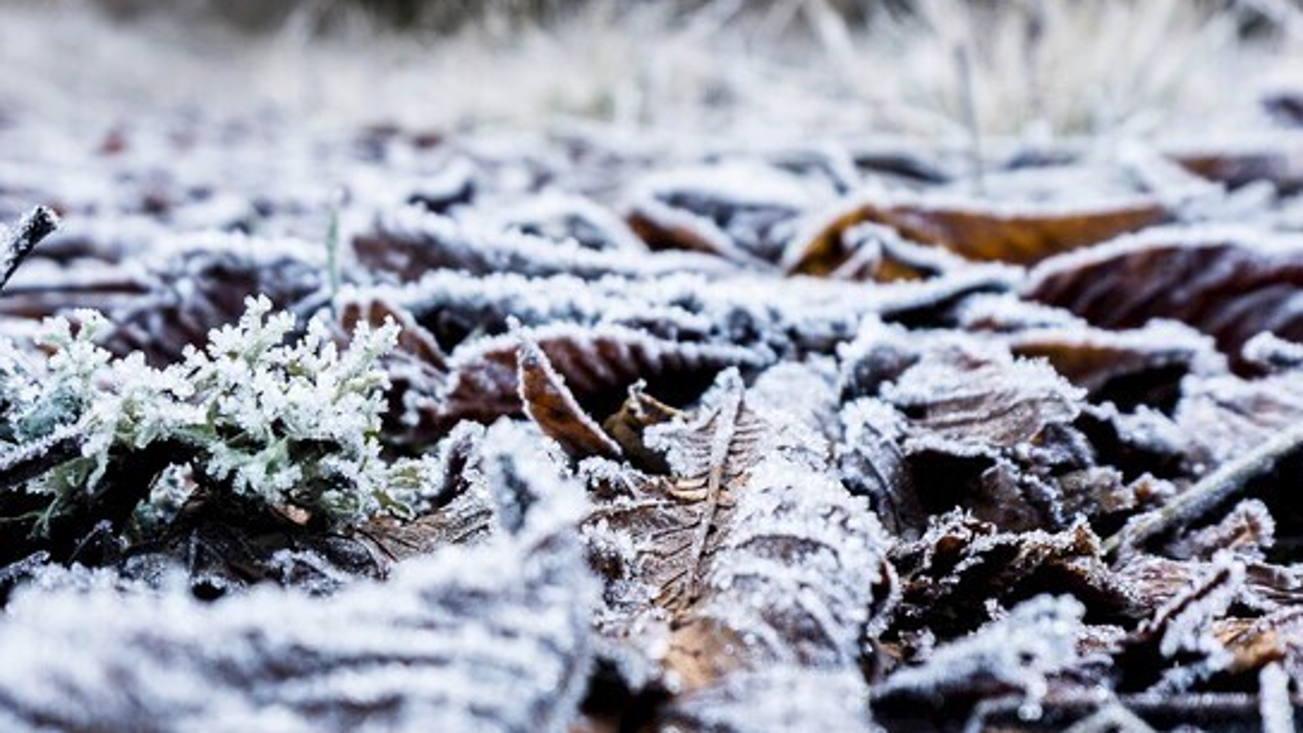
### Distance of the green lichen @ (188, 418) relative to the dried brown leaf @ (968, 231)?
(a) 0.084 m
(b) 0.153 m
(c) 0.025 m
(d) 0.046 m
(b)

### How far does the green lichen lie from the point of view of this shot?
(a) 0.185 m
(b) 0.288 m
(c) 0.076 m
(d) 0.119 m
(a)

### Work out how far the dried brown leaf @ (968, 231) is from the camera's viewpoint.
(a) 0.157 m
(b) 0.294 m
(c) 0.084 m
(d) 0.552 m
(b)

